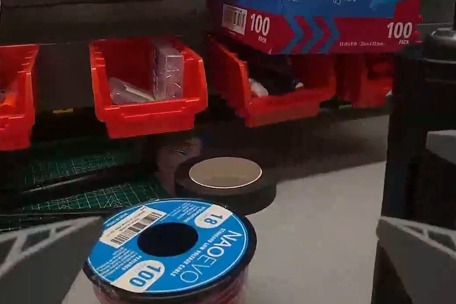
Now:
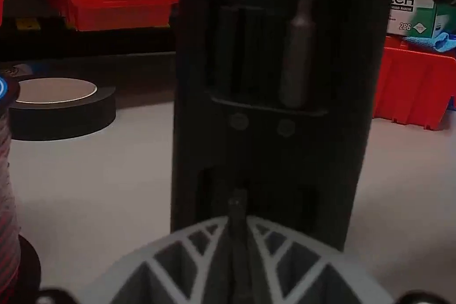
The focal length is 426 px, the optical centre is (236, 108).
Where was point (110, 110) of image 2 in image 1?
[272, 189]
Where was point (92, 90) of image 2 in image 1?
[258, 172]
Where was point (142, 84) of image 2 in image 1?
[289, 153]
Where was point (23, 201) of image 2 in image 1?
hidden
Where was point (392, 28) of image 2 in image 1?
out of view
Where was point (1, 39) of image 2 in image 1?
hidden
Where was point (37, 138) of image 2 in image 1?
hidden
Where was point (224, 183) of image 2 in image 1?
out of view
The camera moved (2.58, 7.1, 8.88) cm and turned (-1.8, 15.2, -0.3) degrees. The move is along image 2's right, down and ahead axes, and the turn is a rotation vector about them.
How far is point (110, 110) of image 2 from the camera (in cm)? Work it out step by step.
Match in image 1: (272, 189)
Lens distortion: small
Corrected for the turn = (272, 189) rotated by (1.8, -15.2, 0.3) degrees = (158, 176)
Parallax in y = 176 − 110 = 66 px
Pixels from centre = 176 − 108 = 68 px
Depth = (focal length × move down − pixels from centre × move ahead) / parallax = (426 × 7.1 − 68 × 8.88) / 66 = (3024.6 − 603.84) / 66 = 2420.76 / 66 = 36.7 cm
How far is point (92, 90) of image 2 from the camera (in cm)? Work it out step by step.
Match in image 1: (258, 172)
Lens distortion: small
Corrected for the turn = (258, 172) rotated by (1.8, -15.2, 0.3) degrees = (143, 159)
Parallax in y = 159 − 90 = 69 px
Pixels from centre = 159 − 108 = 51 px
Depth = (focal length × move down − pixels from centre × move ahead) / parallax = (426 × 7.1 − 51 × 8.88) / 69 = (3024.6 − 452.88) / 69 = 2571.72 / 69 = 37.3 cm
